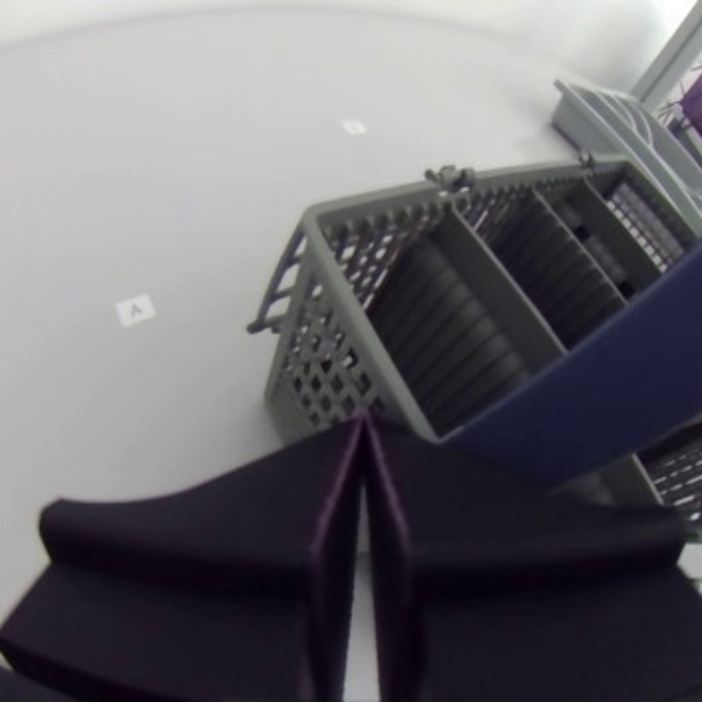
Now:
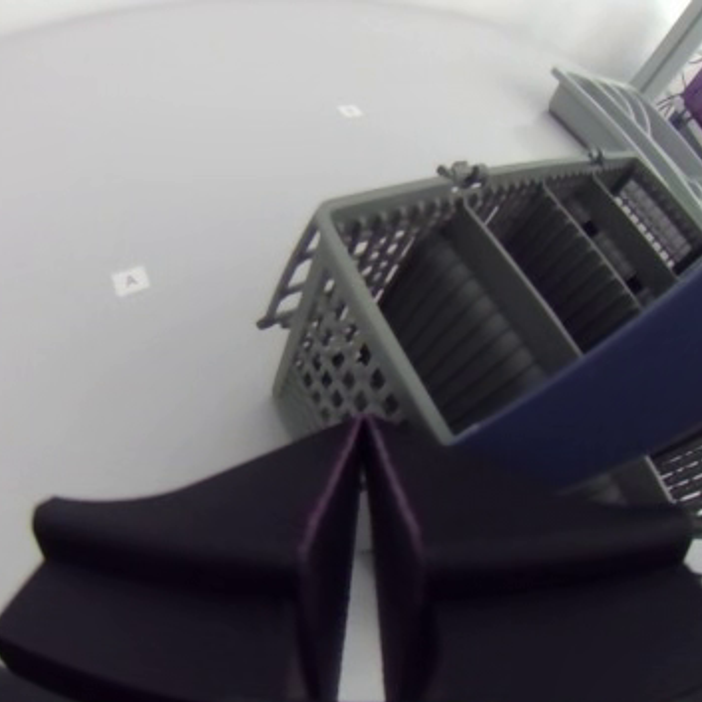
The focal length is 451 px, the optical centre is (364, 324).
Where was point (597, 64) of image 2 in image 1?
[598, 74]
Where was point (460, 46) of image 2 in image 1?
[462, 58]
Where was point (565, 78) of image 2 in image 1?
[567, 90]
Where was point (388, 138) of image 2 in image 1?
[393, 157]
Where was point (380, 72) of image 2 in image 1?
[383, 87]
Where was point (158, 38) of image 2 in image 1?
[154, 51]
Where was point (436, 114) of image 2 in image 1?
[441, 131]
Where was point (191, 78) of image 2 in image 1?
[189, 94]
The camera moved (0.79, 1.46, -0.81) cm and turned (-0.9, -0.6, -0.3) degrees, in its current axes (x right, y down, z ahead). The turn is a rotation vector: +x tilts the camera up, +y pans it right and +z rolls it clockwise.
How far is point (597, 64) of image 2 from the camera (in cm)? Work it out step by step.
Match in image 1: (598, 74)
Lens distortion: too large to triangulate
Depth ≈ 97.9 cm
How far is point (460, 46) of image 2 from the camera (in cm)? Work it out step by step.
Match in image 1: (462, 58)
Lens distortion: too large to triangulate
Depth ≈ 52.7 cm
